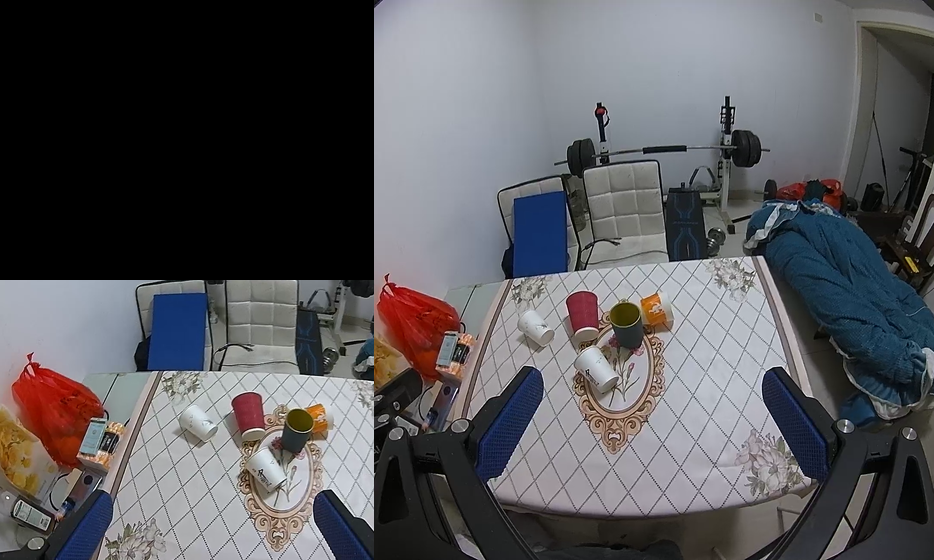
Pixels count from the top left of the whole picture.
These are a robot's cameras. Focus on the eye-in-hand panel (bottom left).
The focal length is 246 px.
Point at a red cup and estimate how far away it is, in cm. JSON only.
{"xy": [249, 412], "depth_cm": 61.6}
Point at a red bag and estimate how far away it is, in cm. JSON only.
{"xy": [54, 407], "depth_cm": 56.6}
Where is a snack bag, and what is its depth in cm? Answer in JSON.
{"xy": [6, 448], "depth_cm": 43.2}
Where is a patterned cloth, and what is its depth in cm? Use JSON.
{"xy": [194, 508], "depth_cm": 54.1}
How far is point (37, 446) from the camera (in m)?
0.530
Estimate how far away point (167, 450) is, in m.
0.642
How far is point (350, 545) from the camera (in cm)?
7.6
